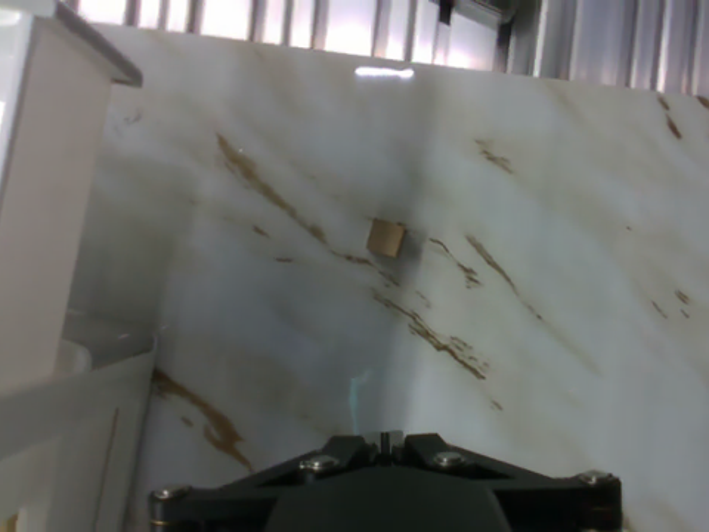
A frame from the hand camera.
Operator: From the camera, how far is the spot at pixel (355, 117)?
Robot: Around 43.0 cm.
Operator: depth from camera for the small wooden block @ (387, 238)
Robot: Around 42.5 cm.
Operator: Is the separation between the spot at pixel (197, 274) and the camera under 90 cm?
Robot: Yes.
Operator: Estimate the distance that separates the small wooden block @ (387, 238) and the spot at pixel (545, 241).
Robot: Around 10.1 cm.
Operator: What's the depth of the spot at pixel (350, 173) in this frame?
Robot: Around 42.9 cm.
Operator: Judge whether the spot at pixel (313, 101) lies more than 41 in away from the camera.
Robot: No.
